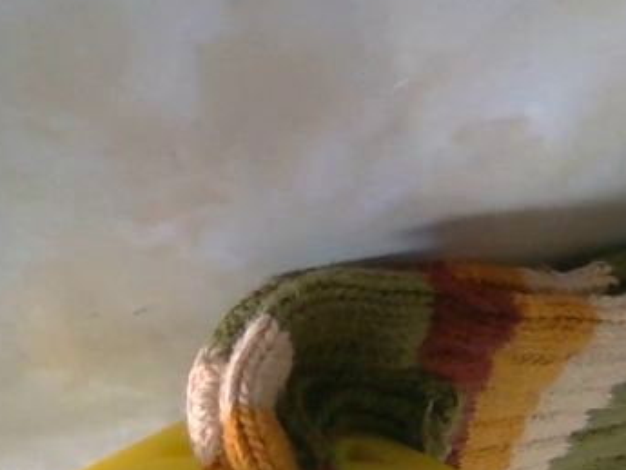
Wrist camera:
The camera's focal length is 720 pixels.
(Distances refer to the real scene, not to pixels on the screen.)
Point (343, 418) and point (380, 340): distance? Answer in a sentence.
Measured point to point, point (343, 418) and point (380, 340) are 12 mm apart.
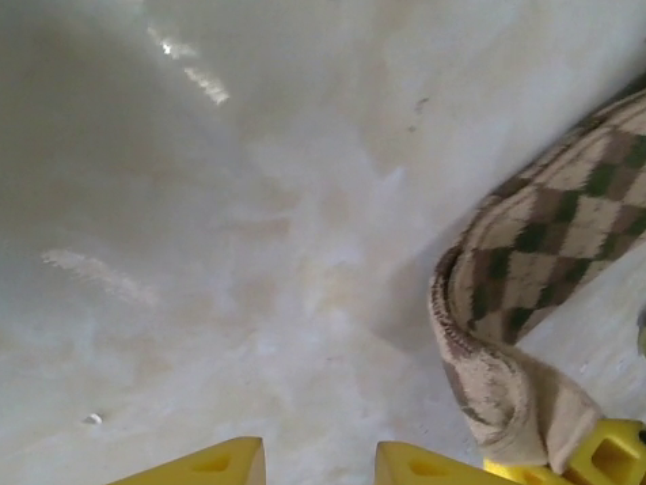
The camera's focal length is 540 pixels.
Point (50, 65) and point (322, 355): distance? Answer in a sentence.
Measured point to point, point (50, 65) and point (322, 355) are 106 mm apart.
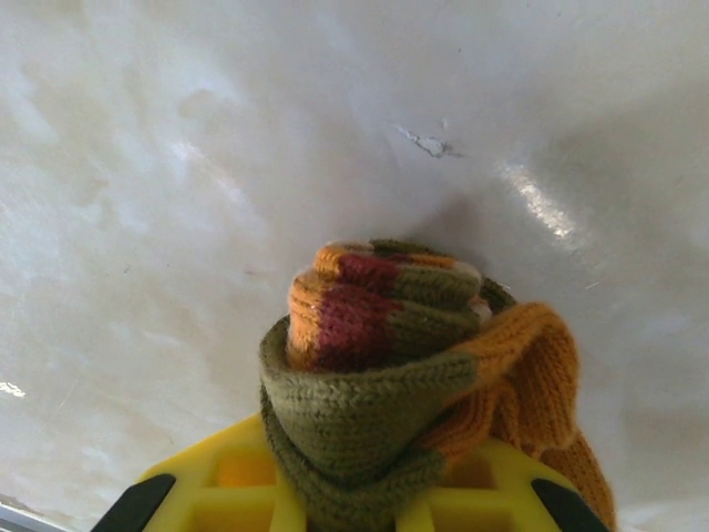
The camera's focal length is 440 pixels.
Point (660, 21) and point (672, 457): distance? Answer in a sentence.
Measured point to point, point (660, 21) and point (672, 457) are 118 mm apart.
